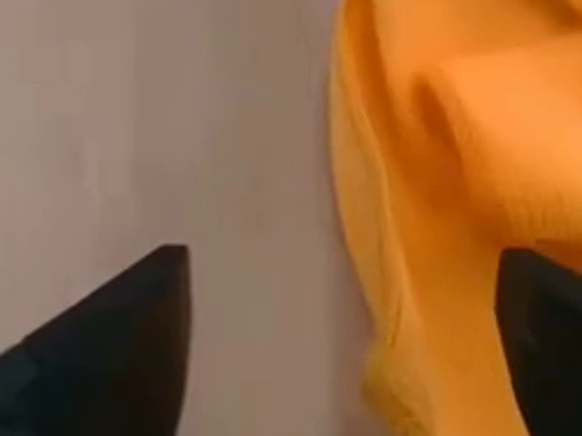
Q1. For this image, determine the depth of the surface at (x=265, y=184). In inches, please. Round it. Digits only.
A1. 7

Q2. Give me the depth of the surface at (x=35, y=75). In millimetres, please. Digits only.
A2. 194

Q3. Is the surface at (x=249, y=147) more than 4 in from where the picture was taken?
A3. yes

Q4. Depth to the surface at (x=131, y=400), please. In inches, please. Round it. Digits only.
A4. 3

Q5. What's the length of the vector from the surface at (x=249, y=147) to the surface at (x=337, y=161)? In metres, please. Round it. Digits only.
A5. 0.02

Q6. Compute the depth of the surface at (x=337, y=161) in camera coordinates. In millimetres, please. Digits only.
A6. 179

